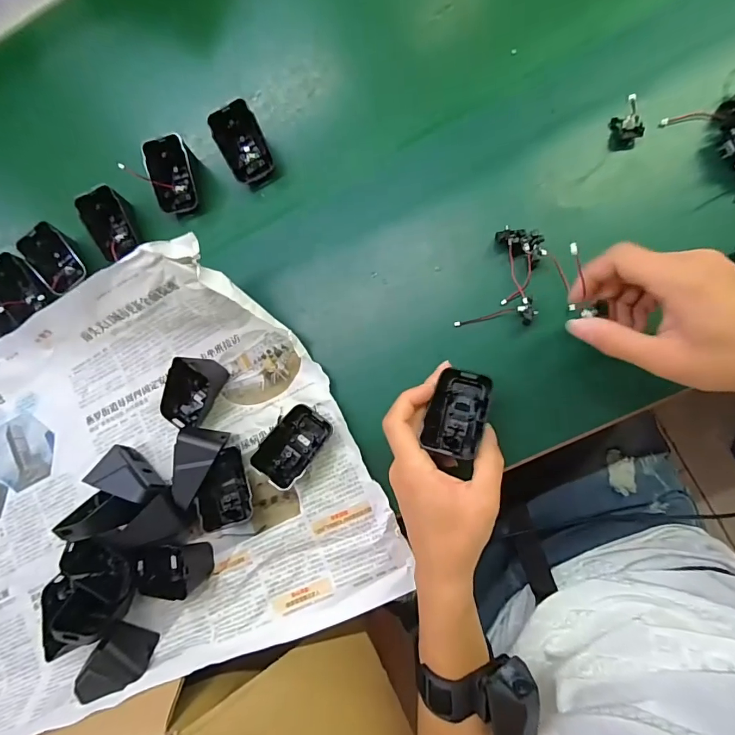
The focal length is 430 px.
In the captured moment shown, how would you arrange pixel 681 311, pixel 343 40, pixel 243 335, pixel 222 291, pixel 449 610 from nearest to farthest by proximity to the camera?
pixel 681 311
pixel 449 610
pixel 222 291
pixel 243 335
pixel 343 40

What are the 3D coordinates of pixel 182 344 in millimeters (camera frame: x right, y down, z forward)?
(-180, -22, 415)

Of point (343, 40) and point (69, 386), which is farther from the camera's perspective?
point (343, 40)

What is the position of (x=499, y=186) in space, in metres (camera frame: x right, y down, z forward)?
(0.123, -0.168, 0.397)

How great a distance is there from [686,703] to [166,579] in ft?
1.366

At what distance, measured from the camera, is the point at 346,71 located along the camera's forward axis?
0.842 metres

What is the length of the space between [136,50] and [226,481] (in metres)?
0.661

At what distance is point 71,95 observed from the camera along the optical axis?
2.175 feet

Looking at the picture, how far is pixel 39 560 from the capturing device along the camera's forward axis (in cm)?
43.8

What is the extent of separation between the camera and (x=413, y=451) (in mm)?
303

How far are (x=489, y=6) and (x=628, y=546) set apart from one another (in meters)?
0.923

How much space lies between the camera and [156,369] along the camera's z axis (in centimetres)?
42.7

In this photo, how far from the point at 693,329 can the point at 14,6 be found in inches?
31.80

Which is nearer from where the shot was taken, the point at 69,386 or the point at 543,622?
the point at 543,622

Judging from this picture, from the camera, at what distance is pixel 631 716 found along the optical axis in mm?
282

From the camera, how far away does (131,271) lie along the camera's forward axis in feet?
1.140

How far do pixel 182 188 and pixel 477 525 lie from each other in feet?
1.370

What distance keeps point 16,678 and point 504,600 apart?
0.499 meters

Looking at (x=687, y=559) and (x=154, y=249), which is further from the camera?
(x=687, y=559)

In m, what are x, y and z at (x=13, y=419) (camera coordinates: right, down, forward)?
(-0.374, 0.055, 0.450)

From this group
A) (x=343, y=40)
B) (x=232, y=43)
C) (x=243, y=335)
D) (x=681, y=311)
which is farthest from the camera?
(x=343, y=40)

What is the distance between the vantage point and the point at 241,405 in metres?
0.407

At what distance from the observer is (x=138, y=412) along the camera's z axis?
425 mm
